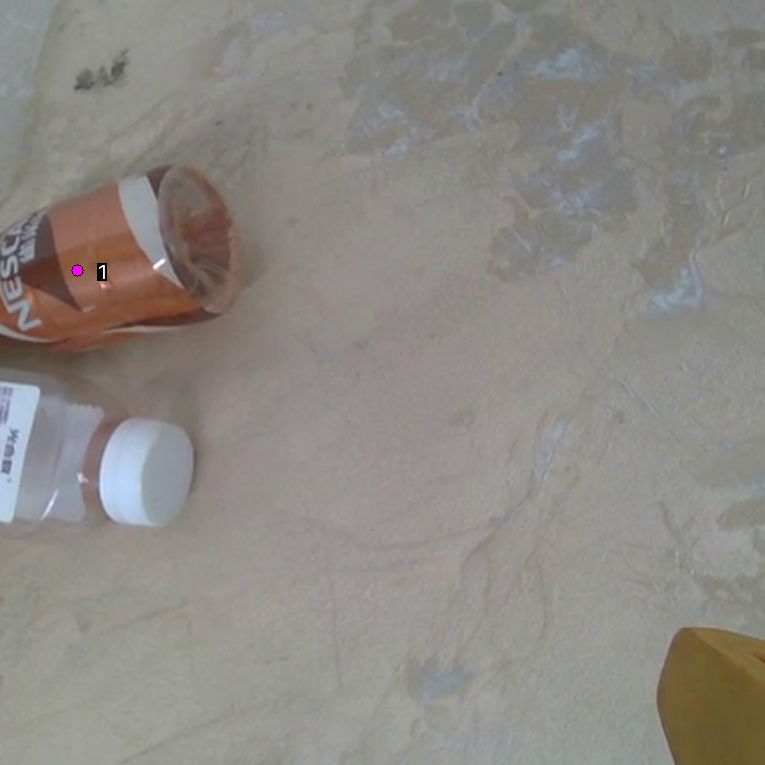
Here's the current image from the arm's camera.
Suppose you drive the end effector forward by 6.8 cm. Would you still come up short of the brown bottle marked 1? yes
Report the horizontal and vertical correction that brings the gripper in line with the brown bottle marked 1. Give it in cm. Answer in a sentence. It needs 8.7 cm to the left and 0.9 cm up.
